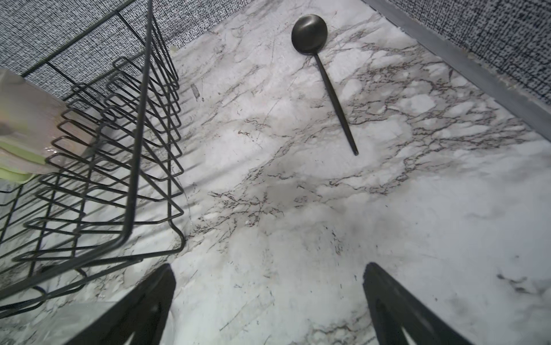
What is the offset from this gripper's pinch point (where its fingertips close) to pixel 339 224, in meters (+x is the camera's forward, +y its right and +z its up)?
(0.084, 0.066, 0.001)

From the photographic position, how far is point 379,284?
0.084 m

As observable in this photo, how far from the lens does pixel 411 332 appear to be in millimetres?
65

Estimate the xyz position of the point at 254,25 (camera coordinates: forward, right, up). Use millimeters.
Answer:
(353, -26, 242)

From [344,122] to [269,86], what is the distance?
12.3 centimetres

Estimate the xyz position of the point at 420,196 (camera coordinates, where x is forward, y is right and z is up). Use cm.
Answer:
(16.7, 13.2, -2.4)

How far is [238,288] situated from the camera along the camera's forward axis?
0.610ft

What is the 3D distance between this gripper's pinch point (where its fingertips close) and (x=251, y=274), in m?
0.105

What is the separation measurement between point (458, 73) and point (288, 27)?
237 millimetres

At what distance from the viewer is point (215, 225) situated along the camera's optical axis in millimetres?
220

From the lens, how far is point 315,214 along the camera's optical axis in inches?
7.47

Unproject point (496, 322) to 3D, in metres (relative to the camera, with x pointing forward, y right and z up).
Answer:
(0.127, 0.150, -0.095)

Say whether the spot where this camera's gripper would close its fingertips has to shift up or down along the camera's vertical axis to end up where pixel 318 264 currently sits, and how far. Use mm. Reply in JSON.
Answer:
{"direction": "down", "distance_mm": 30}

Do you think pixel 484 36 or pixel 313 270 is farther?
pixel 484 36

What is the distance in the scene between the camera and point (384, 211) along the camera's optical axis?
171mm

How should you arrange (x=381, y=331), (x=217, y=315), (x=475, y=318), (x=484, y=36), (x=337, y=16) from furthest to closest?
(x=337, y=16)
(x=484, y=36)
(x=217, y=315)
(x=475, y=318)
(x=381, y=331)

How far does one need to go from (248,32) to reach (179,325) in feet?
1.348

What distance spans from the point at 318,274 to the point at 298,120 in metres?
0.158

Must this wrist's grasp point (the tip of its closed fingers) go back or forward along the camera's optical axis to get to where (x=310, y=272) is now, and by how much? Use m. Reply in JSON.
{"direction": "forward", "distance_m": 0.077}

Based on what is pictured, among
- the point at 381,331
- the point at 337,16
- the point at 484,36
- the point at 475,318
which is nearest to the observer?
the point at 381,331

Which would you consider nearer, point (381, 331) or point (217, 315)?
point (381, 331)

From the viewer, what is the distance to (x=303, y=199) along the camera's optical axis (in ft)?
0.653

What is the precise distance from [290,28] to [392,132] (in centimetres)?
23.2

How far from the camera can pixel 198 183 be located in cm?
25.2

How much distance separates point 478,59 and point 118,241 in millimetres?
348

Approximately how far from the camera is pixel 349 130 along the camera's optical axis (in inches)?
8.26

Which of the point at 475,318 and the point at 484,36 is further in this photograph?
the point at 484,36
